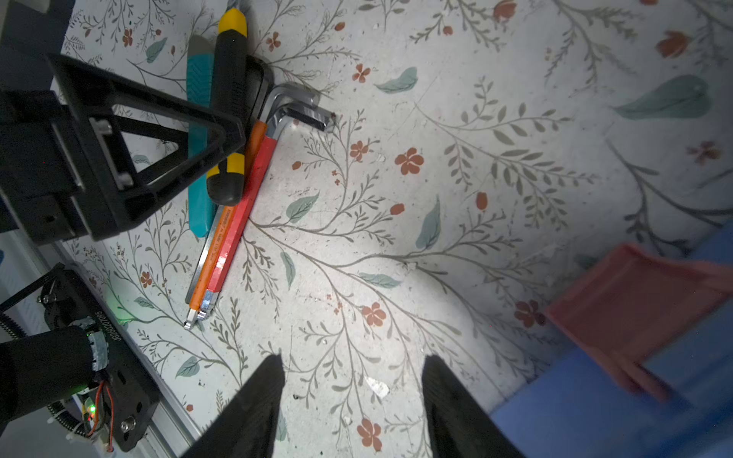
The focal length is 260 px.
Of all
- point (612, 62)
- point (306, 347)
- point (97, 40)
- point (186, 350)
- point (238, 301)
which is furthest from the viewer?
point (97, 40)

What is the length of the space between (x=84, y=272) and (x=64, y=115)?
29.5 cm

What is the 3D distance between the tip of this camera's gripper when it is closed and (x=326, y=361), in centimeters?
9.9

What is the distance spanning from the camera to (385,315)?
168 millimetres

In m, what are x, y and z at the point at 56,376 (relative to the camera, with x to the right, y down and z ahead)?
(-0.265, 0.129, 0.228)

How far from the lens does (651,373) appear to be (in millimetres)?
77

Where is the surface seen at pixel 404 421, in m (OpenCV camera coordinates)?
(0.032, 0.117, 0.161)

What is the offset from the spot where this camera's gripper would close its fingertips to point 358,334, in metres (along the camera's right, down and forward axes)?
(0.004, 0.020, 0.080)

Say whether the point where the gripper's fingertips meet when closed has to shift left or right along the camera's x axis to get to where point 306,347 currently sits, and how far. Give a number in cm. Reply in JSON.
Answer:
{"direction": "left", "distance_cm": 3.3}

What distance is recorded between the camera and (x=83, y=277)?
0.295 metres

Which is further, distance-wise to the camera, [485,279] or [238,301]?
[238,301]

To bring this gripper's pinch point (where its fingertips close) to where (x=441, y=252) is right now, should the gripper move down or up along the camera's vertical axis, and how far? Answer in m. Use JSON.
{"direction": "up", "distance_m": 0.033}

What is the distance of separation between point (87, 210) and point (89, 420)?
312 millimetres

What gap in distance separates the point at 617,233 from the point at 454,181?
8.1 centimetres

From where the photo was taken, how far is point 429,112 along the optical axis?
0.160 meters

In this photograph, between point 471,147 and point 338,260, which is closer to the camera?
point 471,147

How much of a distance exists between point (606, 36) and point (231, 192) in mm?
230

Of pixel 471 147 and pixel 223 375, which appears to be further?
pixel 223 375

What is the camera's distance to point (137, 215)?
117 mm

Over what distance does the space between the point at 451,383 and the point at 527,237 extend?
0.100 meters

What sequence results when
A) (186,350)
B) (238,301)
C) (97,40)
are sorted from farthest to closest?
(97,40), (186,350), (238,301)

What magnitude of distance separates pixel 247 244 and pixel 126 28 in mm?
273

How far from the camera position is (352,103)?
0.587 ft

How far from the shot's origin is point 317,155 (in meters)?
0.188

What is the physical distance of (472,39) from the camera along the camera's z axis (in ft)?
0.498

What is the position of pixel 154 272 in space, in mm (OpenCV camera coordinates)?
(-193, 45, 250)

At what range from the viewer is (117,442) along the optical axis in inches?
10.20
